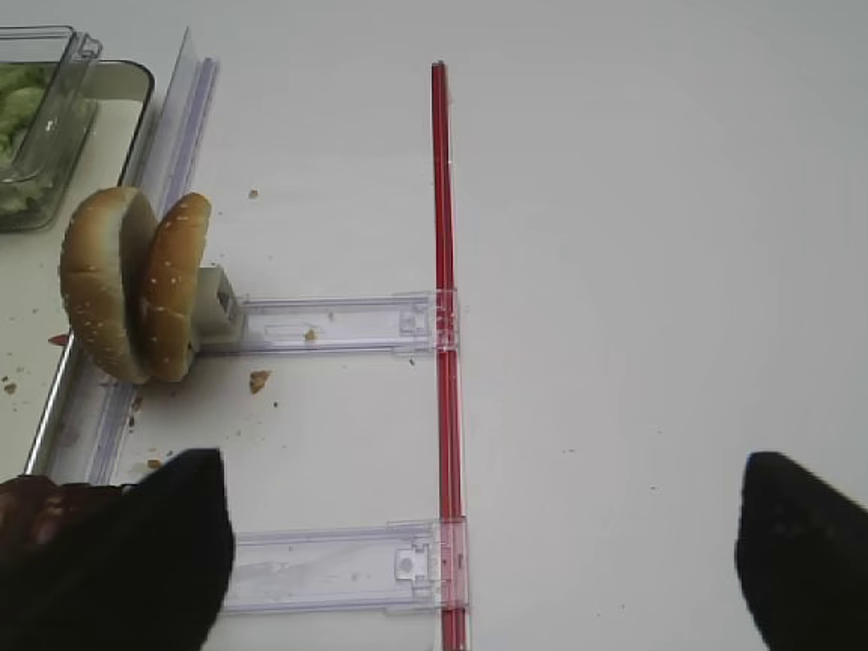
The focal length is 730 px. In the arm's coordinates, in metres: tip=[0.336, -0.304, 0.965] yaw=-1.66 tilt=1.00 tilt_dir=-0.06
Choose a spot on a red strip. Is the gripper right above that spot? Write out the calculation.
Red strip: pixel (449, 406)
Spot straight below the gripper: below the picture
Error right in the picture ~ -0.024 m
Error up in the picture ~ 0.134 m
Picture right, in the arm's axes = (cos(yaw), sin(yaw)) = (cos(-1.66), sin(-1.66)) = (-0.089, -0.996)
Picture up, in the arm's axes = (-sin(yaw), cos(yaw)) = (0.996, -0.089)
Move = error right * picture right + error up * picture up = -0.024 * (-0.089, -0.996) + 0.134 * (0.996, -0.089) = (0.136, 0.012) m
New position = tip + move = (0.336, -0.304) + (0.136, 0.012) = (0.472, -0.292) m
Distance to move = sqrt(0.136**2 + 0.012**2) = 0.137 m
Lined up (within 0.02 m)? 0.137 >= 0.02, so no
